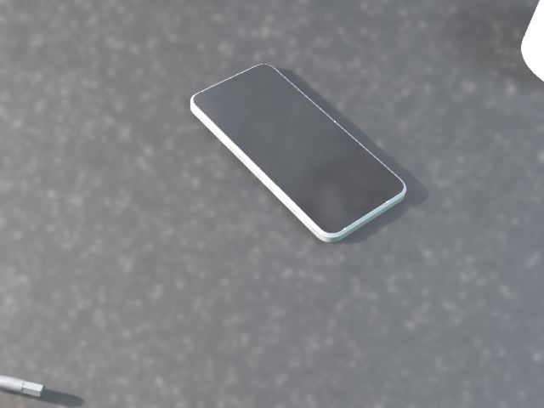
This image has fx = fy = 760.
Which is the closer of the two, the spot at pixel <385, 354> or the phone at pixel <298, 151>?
The spot at pixel <385, 354> is in front.
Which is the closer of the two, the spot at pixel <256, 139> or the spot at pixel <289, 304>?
The spot at pixel <289, 304> is in front.
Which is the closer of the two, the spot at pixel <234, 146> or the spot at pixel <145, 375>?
The spot at pixel <145, 375> is in front.
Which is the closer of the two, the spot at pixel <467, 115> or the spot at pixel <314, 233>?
The spot at pixel <314, 233> is in front.
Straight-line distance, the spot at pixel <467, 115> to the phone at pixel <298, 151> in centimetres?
It comes to 13.6 centimetres.
